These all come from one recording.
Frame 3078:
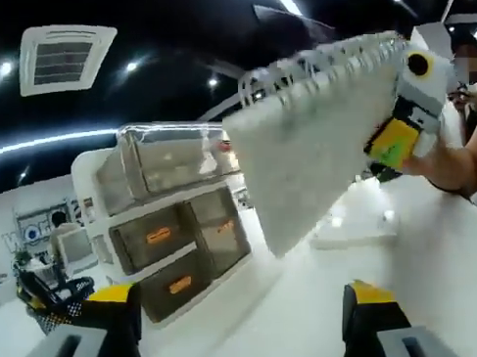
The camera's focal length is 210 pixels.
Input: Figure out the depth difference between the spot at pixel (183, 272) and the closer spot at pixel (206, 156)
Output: The spot at pixel (183, 272) sits 55 millimeters further back.
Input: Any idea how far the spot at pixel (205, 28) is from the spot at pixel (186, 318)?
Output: It comes to 3068 millimeters.
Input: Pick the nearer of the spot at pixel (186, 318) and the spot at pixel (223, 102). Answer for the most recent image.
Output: The closer one is the spot at pixel (186, 318).
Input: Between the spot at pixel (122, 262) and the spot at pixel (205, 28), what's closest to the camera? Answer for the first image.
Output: Looks like the spot at pixel (122, 262).
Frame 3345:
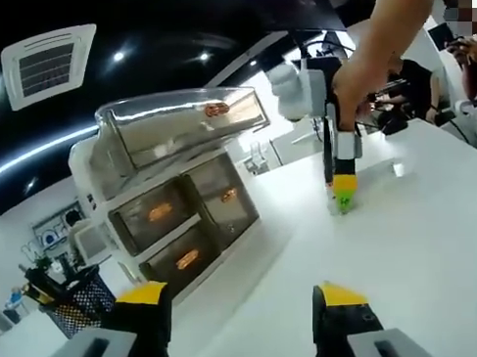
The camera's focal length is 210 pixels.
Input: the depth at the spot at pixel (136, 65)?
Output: Depth: 2552 millimeters.
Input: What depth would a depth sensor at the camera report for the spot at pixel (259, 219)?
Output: Depth: 369 millimeters.
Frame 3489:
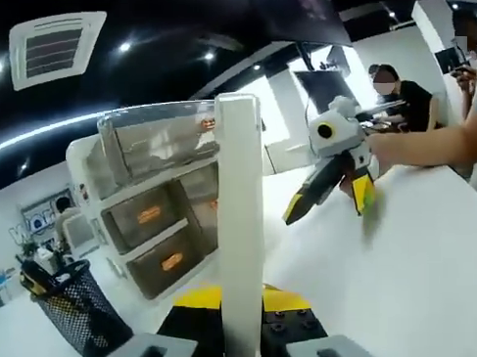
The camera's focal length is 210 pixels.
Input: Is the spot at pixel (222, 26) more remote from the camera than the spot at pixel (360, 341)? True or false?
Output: True.
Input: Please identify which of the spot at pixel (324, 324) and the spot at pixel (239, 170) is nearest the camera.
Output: The spot at pixel (239, 170), by the look of it.
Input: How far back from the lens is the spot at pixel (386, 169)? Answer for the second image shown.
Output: Approximately 282 millimeters.
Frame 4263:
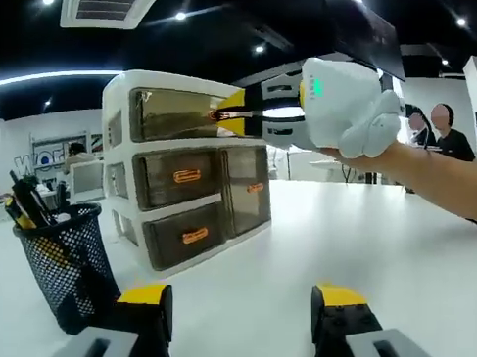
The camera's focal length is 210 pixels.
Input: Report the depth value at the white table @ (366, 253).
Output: It's 206 millimeters away.
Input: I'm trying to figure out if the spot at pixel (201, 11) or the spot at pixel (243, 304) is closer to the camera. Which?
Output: The spot at pixel (243, 304) is nearer the lens.
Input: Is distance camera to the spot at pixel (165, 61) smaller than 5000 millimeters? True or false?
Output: True.
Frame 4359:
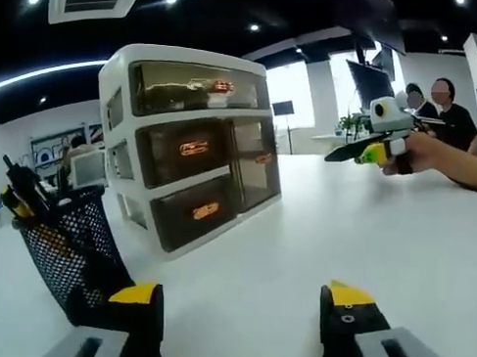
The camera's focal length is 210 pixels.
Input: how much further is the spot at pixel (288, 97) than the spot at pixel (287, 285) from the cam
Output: It's 4405 millimeters deeper.
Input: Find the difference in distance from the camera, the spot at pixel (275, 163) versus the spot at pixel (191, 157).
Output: by 124 millimeters
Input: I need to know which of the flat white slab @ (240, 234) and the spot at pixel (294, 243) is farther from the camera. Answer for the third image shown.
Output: My answer is the spot at pixel (294, 243).
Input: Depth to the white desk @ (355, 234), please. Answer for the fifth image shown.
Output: Maybe 193 millimeters.
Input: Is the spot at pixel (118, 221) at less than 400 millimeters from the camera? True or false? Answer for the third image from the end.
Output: True.
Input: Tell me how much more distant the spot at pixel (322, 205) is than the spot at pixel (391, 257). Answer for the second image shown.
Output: It's 175 millimeters farther away.
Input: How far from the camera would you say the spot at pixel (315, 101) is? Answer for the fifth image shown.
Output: Around 4147 millimeters.
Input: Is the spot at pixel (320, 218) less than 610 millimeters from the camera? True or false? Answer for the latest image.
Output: True.
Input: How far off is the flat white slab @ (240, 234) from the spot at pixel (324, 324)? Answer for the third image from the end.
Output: Somewhere around 117 millimeters.
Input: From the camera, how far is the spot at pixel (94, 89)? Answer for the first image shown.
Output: About 2354 millimeters from the camera.
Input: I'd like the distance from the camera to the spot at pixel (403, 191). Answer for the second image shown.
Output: Approximately 195 millimeters.
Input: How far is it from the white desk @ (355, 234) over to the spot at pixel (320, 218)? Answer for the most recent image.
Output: Around 59 millimeters, point to point.
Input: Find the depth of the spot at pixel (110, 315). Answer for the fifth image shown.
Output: Around 62 millimeters.
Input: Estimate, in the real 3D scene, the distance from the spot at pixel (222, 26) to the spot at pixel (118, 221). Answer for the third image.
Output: I get 3420 millimeters.
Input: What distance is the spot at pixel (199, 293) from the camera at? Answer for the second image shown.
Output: It's about 222 millimeters away.
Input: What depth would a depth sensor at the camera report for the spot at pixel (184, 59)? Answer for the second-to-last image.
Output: Its depth is about 3340 millimeters.
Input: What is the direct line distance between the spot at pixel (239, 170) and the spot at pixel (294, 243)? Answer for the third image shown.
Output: About 220 millimeters, straight-line.
